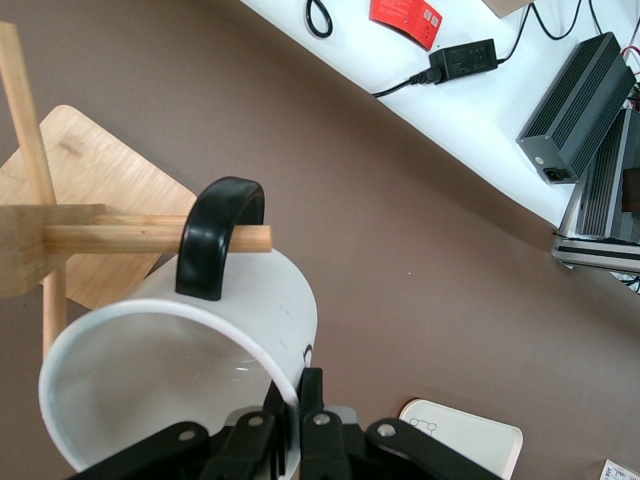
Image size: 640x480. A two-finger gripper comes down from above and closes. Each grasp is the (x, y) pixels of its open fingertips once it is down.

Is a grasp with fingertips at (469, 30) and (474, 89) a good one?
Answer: Yes

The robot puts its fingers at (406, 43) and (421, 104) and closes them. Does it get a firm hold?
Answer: No

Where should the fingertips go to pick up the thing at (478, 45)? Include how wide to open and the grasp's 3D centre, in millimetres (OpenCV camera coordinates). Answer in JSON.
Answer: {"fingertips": [[445, 43], [455, 87]], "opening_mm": 64, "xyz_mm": [190, -267, 575]}

